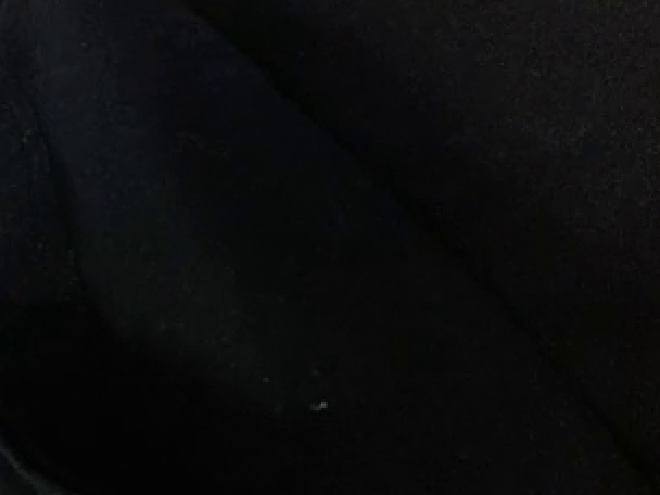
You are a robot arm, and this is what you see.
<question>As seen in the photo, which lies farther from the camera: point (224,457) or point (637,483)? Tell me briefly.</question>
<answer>Farther: point (224,457)</answer>
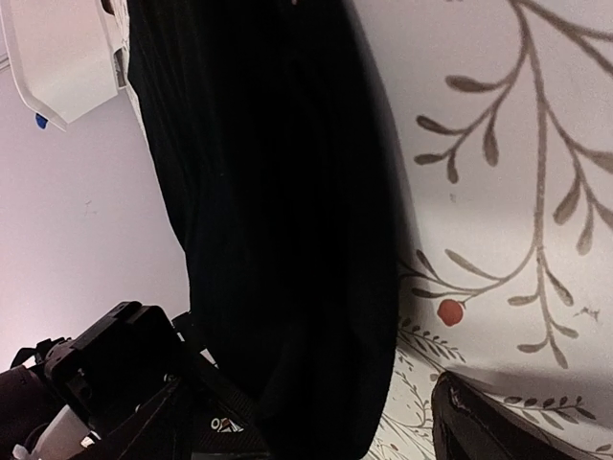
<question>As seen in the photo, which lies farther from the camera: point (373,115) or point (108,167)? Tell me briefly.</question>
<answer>Farther: point (108,167)</answer>
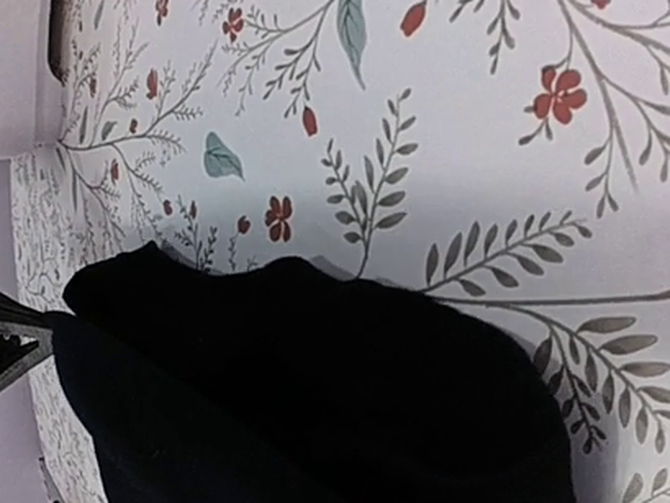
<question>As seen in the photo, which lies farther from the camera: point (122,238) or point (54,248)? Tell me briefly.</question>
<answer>Farther: point (54,248)</answer>
